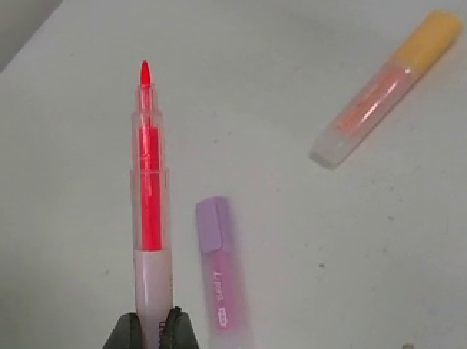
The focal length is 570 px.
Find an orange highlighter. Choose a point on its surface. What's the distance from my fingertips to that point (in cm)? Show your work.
Where the fingertips would meet: at (159, 326), depth ≈ 14.9 cm
Orange highlighter: at (436, 35), depth ≈ 34.9 cm
Ahead = object depth - fingertip depth = 34.9 - 14.9 = 20.0 cm
Right of the fingertips ≈ 16.5 cm
Down from the fingertips ≈ -15.5 cm
Total distance = sqrt(ahead^2 + right^2 + down^2) = sqrt(20.0^2 + 16.5^2 + (-15.5)^2) = 30.2 cm
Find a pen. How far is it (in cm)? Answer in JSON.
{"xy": [149, 173], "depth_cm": 14.5}
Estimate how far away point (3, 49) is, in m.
0.663
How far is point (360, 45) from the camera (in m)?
0.396
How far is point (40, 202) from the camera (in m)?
0.500
